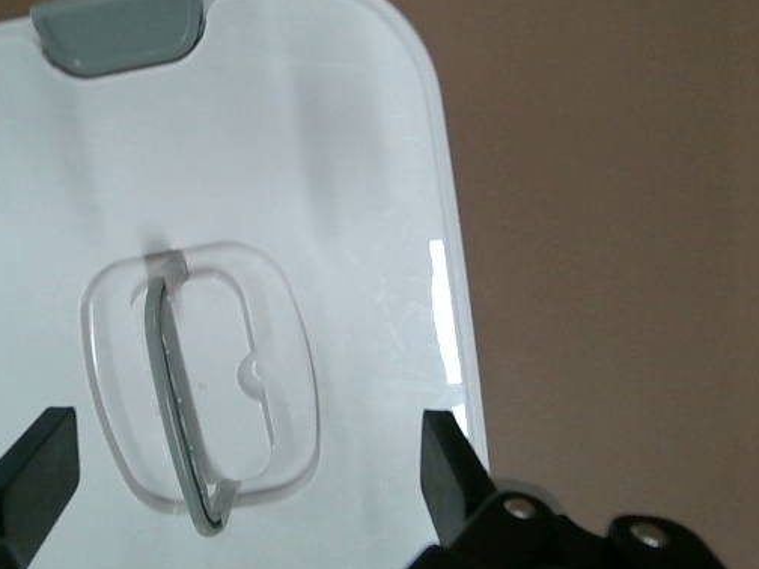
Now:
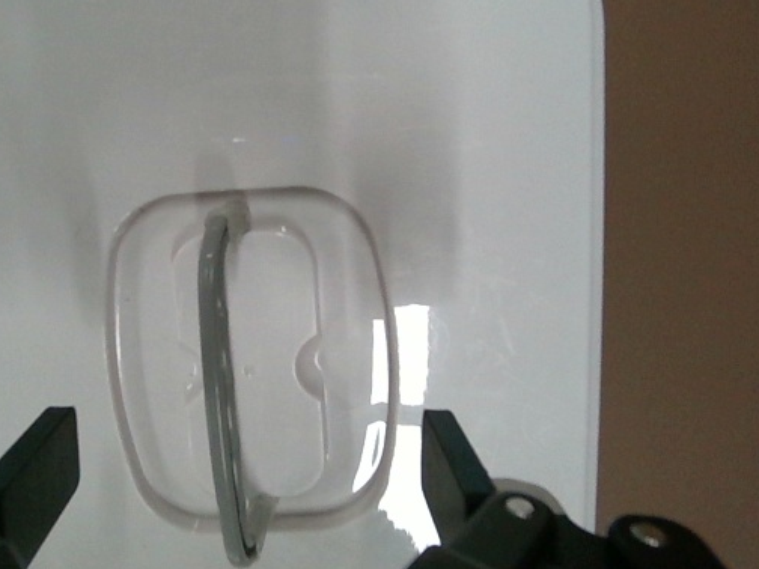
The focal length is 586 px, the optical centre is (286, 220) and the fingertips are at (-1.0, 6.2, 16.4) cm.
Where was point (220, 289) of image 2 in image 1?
[164, 330]
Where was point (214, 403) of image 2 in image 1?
[168, 415]
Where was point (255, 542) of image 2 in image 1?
[220, 517]
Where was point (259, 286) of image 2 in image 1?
[201, 321]
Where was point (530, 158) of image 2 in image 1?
[394, 202]
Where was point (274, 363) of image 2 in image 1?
[221, 378]
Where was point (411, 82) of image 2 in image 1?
[295, 153]
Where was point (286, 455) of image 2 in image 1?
[240, 448]
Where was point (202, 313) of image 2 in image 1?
[153, 349]
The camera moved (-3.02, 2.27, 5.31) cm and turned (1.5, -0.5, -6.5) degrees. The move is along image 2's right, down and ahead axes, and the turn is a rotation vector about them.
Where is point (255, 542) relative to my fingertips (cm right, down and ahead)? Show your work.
Match in image 1: (220, 517)
Lens distortion: small
Corrected for the turn = (220, 517) rotated by (-1.5, 0.5, 6.5) degrees = (190, 527)
Shift in x = 190 - 255 = -65 px
Pixels from centre = 190 - 286 = -96 px
Depth = (focal length · move right - pixels from centre · move ahead) / shift = (586 · (-3.02) - (-96) · 5.31) / (-65) = (-1769.72 - (-509.76)) / (-65) = -1259.96 / (-65) = 19.4 cm
Right of the camera = (x - centre x) · depth / focal length = (255 - 286) · 19.4 / 586 = -1.0 cm
Down from the camera = (y - centre y) · depth / focal length = (542 - 220) · 19.4 / 586 = 10.7 cm
Offset = (right, down, depth) - fingertips = (-1.0, 10.7, 19.4) - (-1.0, 6.2, 16.4) = (0.0, 4.5, 3.0) cm
Would closing now pinch that exact spot? no
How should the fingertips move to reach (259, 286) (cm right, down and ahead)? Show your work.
Match in image 1: (201, 321)
Lens distortion: small
Corrected for the turn = (201, 321) rotated by (-1.5, 0.5, 6.5) degrees = (194, 327)
Shift in x = 194 - 259 = -65 px
Pixels from centre = 194 - 286 = -92 px
Depth = (focal length · move right - pixels from centre · move ahead) / shift = (586 · (-3.02) - (-92) · 5.31) / (-65) = (-1769.72 - (-488.52)) / (-65) = -1281.2 / (-65) = 19.7 cm
Right of the camera = (x - centre x) · depth / focal length = (259 - 286) · 19.7 / 586 = -0.9 cm
Down from the camera = (y - centre y) · depth / focal length = (286 - 220) · 19.7 / 586 = 2.2 cm
Offset = (right, down, depth) - fingertips = (-0.9, 2.2, 19.7) - (-1.0, 6.2, 16.4) = (0.1, -4.0, 3.3) cm
Would closing now pinch that exact spot? no
